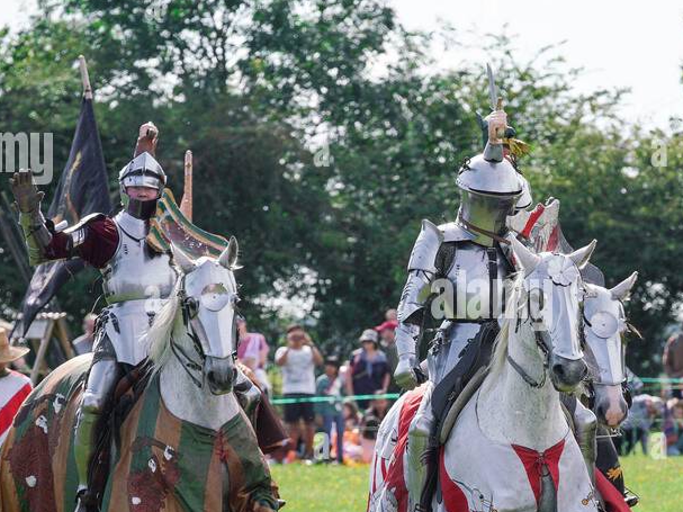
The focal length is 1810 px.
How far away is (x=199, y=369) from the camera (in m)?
11.8

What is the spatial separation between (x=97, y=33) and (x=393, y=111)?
832cm

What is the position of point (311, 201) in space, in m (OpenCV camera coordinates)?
(-0.76, -1.36, 46.39)

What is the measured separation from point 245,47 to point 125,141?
7.25m

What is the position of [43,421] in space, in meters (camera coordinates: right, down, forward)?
(-2.08, 1.16, 12.85)

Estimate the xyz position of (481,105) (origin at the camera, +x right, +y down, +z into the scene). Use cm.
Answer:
(390, -421, 5084)

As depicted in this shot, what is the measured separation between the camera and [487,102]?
4995 cm

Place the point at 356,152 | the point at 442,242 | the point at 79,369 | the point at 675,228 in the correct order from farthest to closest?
the point at 356,152 > the point at 675,228 > the point at 79,369 > the point at 442,242

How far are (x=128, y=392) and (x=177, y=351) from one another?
54 cm

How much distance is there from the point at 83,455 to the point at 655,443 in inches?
770

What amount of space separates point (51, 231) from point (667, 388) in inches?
791

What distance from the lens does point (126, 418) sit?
39.7 ft

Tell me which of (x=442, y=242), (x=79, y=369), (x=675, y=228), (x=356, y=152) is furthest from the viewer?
(x=356, y=152)

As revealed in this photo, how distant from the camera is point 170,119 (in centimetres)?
4515

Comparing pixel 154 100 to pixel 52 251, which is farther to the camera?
pixel 154 100

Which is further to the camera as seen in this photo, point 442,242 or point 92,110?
point 92,110

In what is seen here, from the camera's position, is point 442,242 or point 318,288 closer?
point 442,242

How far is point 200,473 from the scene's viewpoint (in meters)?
11.9

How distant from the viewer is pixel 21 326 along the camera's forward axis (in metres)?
17.8

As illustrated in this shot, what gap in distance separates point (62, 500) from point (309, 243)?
34.0 m

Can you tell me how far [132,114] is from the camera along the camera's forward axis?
45930 millimetres

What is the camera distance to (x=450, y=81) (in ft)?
169

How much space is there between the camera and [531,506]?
9.93 m
